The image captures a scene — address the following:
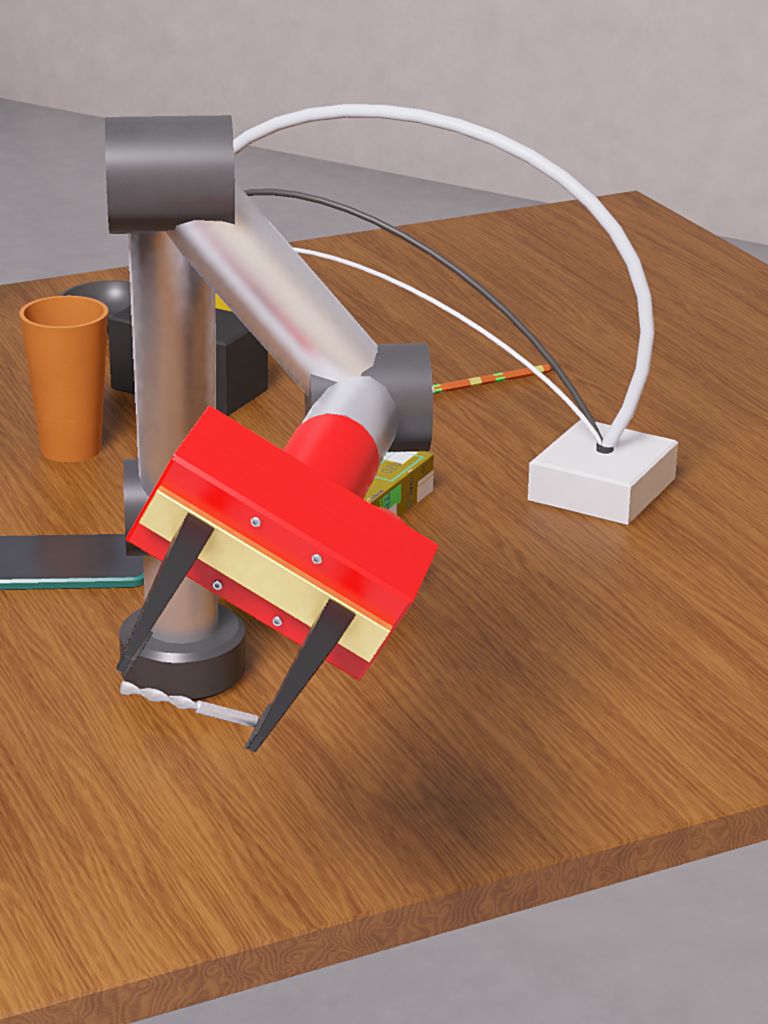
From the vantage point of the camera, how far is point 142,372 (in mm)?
1309

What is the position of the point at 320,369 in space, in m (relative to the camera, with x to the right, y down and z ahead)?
(-0.034, -0.077, 1.240)

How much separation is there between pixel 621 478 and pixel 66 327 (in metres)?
0.426

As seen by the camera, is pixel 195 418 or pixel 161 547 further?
pixel 195 418

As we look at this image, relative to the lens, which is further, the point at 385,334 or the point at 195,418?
the point at 385,334

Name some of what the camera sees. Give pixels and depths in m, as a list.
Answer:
- cup [66, 373]: 1.718 m

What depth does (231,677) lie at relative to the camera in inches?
57.17

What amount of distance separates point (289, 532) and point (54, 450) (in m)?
0.702

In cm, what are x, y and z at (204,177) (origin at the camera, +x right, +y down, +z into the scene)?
(-9.3, -17.4, 118.6)

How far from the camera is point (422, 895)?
1265 millimetres

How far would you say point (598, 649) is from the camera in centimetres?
151.2

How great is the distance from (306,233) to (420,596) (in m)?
3.067

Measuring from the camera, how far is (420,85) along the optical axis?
15.770 ft

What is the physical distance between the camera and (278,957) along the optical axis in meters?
1.234

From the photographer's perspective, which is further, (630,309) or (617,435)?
(630,309)

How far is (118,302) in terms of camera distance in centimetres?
203.5

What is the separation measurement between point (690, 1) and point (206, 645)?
10.693ft

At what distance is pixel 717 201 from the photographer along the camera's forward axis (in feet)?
14.992
